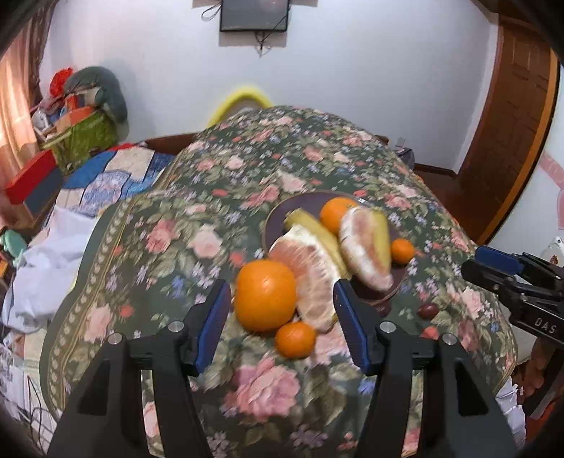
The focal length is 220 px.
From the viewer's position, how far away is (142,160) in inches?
29.36

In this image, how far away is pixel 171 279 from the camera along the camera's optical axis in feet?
0.696

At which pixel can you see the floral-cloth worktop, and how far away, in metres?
(167, 247), 0.245 metres

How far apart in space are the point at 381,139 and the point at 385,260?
86.8 cm

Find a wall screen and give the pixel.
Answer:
(254, 12)

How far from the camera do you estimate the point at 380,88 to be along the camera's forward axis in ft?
4.109

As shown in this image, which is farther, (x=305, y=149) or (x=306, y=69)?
(x=306, y=69)

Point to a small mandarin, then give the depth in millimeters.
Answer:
(402, 250), 244 millimeters

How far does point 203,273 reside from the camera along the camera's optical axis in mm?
232

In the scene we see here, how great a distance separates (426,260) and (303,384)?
0.245 metres

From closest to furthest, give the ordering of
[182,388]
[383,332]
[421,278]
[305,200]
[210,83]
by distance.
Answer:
[182,388] < [383,332] < [421,278] < [305,200] < [210,83]

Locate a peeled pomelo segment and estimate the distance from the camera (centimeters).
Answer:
[365, 247], 21.7 centimeters

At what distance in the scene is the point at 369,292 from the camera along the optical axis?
22.7cm

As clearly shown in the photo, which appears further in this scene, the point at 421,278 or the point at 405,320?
the point at 421,278

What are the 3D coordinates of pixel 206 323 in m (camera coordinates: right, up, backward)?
(-0.030, -0.038, -0.079)

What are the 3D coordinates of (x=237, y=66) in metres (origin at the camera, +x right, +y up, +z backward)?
(-0.286, 1.024, -1.098)

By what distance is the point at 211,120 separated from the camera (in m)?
1.327

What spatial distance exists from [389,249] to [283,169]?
0.247 m

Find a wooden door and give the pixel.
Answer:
(513, 132)

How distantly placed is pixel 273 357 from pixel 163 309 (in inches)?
4.52

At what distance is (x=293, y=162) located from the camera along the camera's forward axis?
1.448 ft

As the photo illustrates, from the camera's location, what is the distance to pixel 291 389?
0.152m

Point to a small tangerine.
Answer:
(295, 338)
